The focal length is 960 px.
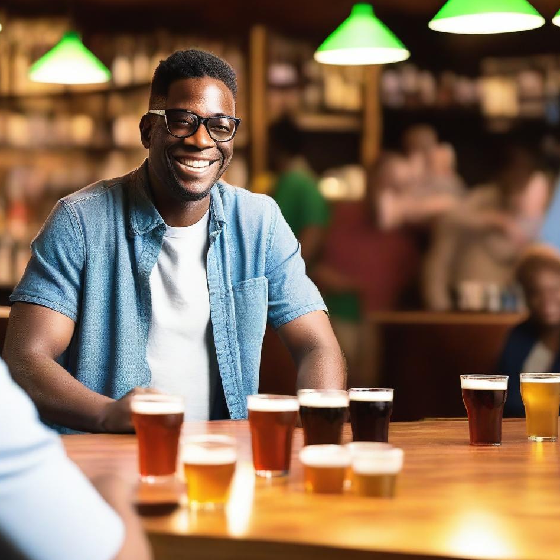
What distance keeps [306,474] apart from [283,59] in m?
4.94

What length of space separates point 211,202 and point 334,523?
1.38 m

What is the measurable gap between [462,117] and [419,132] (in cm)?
30

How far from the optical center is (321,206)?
557 centimetres

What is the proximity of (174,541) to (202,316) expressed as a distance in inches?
47.4

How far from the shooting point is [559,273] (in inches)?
186

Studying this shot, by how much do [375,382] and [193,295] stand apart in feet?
10.8

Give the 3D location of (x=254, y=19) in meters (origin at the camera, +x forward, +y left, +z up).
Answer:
(5.99, 0.16, 1.63)

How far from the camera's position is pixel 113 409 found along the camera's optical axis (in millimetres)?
1853

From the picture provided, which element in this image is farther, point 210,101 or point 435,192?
point 435,192

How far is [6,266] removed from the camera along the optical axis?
21.9 ft

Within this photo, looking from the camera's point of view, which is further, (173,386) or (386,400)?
(173,386)

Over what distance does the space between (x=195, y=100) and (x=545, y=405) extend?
1.07 meters

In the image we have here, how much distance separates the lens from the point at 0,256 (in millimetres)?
6690

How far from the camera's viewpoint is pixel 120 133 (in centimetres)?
658

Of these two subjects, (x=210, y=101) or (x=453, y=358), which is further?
(x=453, y=358)

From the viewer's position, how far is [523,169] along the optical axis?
5623mm

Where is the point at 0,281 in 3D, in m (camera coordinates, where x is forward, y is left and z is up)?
(6.72, 1.95, -0.01)

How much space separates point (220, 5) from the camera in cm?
606

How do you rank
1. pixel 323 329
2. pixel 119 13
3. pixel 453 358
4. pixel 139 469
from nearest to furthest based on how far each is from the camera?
pixel 139 469 < pixel 323 329 < pixel 453 358 < pixel 119 13

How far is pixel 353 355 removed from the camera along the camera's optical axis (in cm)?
560

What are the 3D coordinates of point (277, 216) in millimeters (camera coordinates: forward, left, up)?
(2574, 6, 170)

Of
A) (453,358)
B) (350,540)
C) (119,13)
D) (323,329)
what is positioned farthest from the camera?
(119,13)
